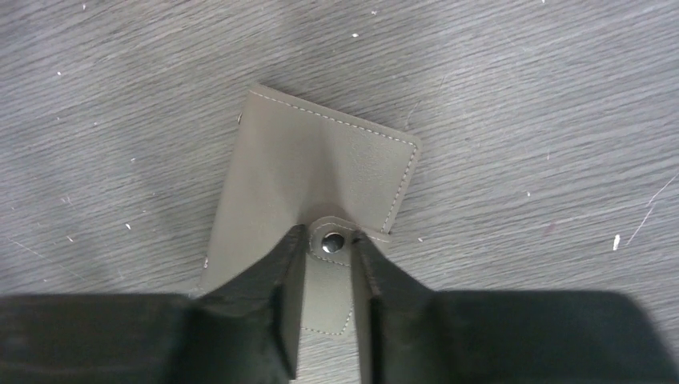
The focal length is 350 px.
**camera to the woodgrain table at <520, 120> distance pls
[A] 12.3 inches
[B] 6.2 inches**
[B] 6.2 inches

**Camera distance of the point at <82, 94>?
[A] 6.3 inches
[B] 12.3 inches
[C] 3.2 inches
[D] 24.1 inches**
[A] 6.3 inches

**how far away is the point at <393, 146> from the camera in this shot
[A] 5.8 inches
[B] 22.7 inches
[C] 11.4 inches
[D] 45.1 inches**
[A] 5.8 inches

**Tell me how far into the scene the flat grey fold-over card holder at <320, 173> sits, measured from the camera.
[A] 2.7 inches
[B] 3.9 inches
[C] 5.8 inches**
[C] 5.8 inches

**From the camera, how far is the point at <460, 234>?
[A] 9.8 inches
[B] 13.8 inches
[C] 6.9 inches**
[C] 6.9 inches

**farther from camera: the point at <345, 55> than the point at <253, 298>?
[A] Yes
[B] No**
[A] Yes

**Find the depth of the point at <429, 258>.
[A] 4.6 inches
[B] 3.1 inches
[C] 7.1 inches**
[C] 7.1 inches

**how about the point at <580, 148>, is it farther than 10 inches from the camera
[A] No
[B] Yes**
[A] No

